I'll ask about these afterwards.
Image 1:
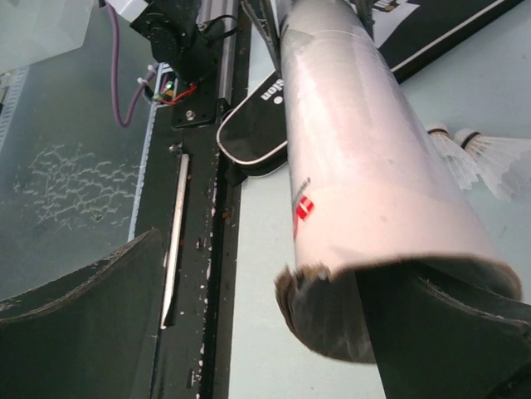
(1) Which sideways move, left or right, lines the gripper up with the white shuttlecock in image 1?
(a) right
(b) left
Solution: a
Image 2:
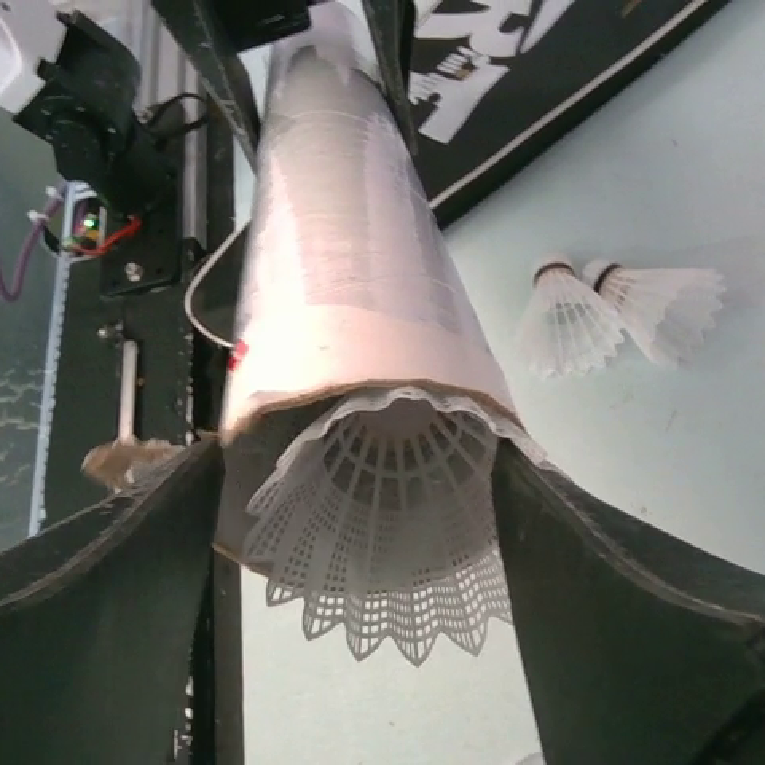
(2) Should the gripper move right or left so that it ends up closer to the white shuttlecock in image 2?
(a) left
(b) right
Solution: b
